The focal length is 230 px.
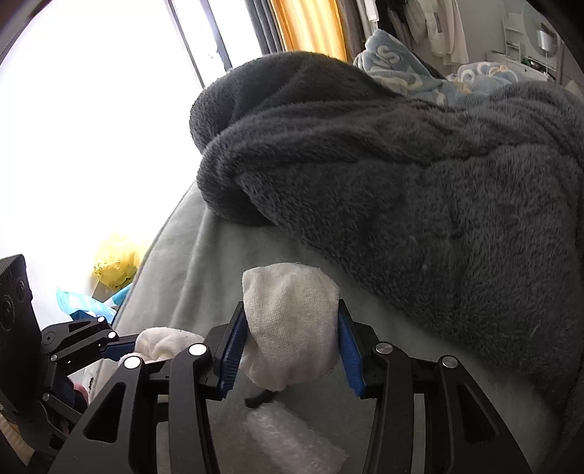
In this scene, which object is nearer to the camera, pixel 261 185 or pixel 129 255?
pixel 261 185

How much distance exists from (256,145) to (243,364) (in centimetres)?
14.3

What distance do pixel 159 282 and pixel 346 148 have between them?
0.238m

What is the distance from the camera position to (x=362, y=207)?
0.478 ft

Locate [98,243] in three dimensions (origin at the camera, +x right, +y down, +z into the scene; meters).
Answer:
(-0.993, 0.019, 0.867)

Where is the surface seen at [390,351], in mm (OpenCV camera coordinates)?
(37, 43, 73)

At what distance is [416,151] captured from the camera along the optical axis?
15.5 centimetres

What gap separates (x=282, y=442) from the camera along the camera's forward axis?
0.281ft

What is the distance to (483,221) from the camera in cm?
11.0

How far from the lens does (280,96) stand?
0.206 meters

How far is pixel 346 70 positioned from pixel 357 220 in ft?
0.666

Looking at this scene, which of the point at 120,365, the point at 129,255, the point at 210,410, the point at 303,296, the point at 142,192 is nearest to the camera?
the point at 120,365

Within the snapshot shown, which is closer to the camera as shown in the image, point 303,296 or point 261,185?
point 303,296

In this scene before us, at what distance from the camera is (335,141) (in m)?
0.155

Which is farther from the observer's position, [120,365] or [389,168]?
[389,168]

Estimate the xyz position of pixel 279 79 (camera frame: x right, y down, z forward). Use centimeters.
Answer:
(-1.3, -17.4, 20.8)

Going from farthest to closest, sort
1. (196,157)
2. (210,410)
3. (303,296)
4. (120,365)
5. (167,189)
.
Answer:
(196,157) > (167,189) > (210,410) > (303,296) > (120,365)

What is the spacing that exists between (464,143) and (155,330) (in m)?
0.264

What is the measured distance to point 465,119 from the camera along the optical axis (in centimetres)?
14.5

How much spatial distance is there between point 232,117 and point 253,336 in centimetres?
22.6

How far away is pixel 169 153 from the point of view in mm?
1432

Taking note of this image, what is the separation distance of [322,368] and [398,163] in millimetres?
149

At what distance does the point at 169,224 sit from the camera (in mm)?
321
